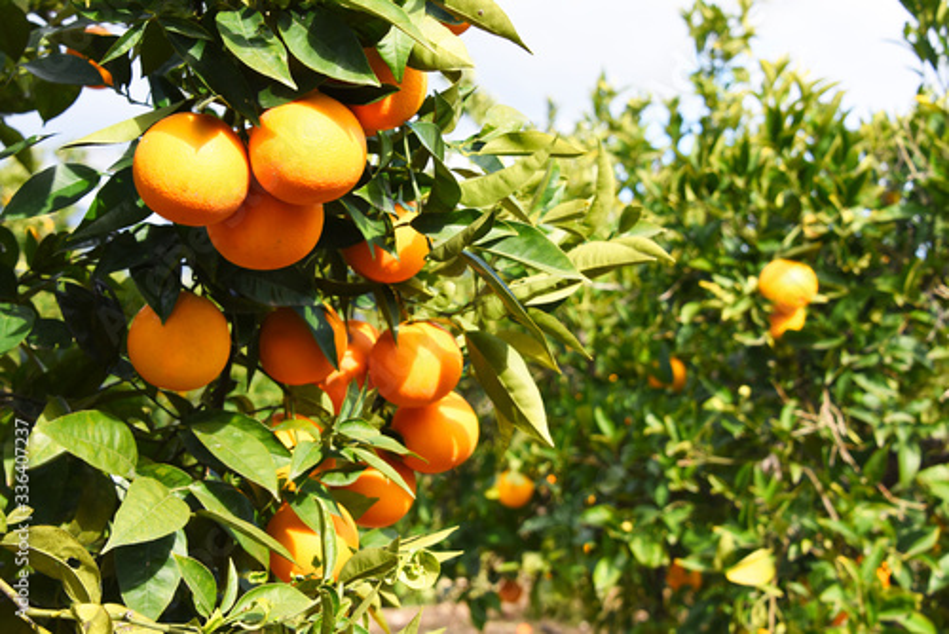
Could you tell me how far apart the orange at (268, 232) and the green leaf at (124, 128) really are?
I get 11.6 cm.
How long would a straight line from the point at (259, 242) to the point at (336, 149) be?
Just about 8.1 cm.
Need depth of the green leaf at (124, 128) from the camera.
78.9 cm from the camera.
Report the point-to-point distance between the point at (211, 166) and the point at (166, 285).
Roughly 12.5 cm.
How far away does the point at (166, 285) sit from the point where this was shot?
About 84.3 cm.
Along the viewing direction, how far away is the orange at (268, 232)?
Its depth is about 78.4 cm.
Report the depth value at the point at (211, 166).
75.4 cm or so.
